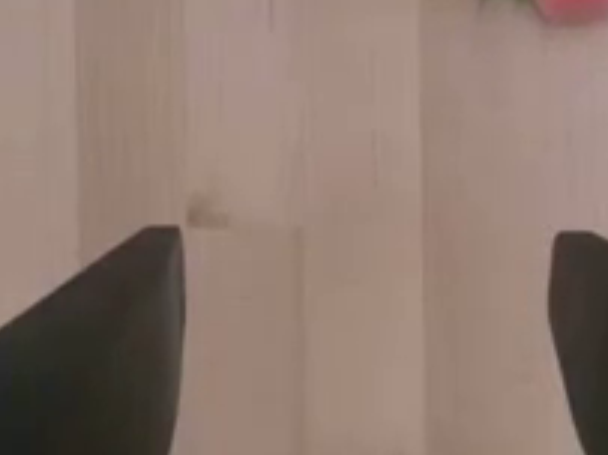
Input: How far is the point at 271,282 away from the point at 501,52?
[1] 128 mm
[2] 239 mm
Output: 1
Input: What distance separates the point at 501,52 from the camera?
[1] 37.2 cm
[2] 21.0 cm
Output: 1
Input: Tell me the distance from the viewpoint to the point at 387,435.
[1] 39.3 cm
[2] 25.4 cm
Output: 1
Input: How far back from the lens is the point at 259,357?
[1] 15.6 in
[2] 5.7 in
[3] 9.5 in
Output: 1
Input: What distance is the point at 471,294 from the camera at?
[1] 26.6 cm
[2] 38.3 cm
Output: 2
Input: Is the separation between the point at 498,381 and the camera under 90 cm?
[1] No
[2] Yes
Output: 2
